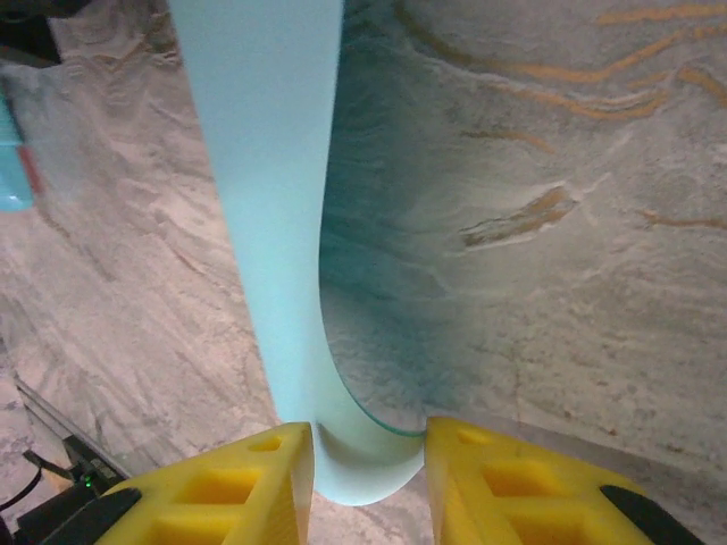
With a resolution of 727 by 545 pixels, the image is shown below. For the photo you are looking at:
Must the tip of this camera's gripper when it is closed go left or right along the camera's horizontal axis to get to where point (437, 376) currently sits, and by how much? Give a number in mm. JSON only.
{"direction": "right", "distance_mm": 17}

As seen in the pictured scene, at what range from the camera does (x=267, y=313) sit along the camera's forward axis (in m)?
0.146

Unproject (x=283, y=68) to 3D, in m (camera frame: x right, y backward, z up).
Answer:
(-0.021, -0.113, 0.052)

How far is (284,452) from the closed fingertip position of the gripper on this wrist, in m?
0.023

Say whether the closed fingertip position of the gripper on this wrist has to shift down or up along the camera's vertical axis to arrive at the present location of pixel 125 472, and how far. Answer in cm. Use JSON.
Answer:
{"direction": "down", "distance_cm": 12.8}

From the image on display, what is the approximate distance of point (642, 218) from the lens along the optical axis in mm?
74

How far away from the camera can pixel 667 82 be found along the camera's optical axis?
6.6 centimetres

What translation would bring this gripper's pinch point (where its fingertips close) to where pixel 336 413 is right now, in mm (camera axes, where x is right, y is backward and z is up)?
(-8, -23, -2)

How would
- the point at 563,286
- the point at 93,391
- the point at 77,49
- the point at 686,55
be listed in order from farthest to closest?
the point at 93,391 > the point at 77,49 > the point at 563,286 > the point at 686,55

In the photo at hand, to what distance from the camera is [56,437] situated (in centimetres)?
51.9

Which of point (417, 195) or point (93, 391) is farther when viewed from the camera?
point (93, 391)

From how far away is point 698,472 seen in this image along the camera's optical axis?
0.264 feet

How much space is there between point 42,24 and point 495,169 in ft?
0.528

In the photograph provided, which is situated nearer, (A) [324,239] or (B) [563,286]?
(B) [563,286]

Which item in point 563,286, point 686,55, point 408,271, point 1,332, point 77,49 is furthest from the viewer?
point 1,332

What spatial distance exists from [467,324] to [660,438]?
0.042 metres

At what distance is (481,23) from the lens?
0.080 meters

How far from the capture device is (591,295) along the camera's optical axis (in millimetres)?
83

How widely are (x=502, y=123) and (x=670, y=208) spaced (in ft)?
0.105

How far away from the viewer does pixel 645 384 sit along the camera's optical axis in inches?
3.20

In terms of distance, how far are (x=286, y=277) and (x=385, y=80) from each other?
6.4 centimetres

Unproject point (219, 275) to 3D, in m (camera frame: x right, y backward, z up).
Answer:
(-0.054, -0.166, -0.001)

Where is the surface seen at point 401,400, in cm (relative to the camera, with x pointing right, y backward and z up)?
(1.0, -12.4, -3.6)

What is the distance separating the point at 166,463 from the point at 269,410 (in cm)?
15.7

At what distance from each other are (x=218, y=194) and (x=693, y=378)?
13.7cm

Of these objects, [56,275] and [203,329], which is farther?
[56,275]

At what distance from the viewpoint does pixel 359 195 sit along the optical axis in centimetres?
11.1
